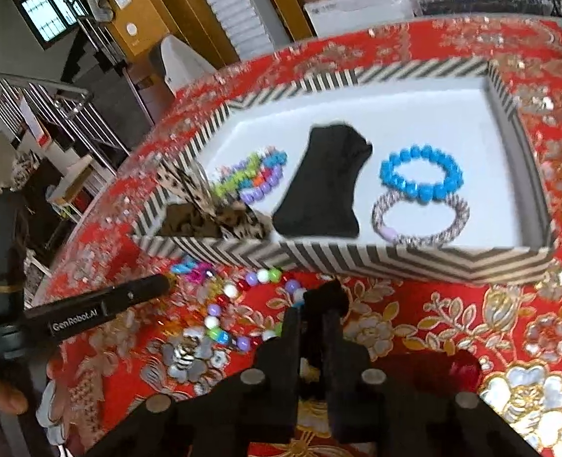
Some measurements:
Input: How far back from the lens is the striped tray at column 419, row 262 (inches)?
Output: About 5.6 in
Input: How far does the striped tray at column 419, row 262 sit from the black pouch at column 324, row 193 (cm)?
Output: About 8.1 cm
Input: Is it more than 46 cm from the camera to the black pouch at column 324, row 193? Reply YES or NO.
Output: NO
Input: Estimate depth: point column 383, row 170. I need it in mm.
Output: About 218 mm
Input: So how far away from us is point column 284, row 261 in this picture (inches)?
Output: About 7.6 in
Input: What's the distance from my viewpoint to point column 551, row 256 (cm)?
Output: About 9.9 cm
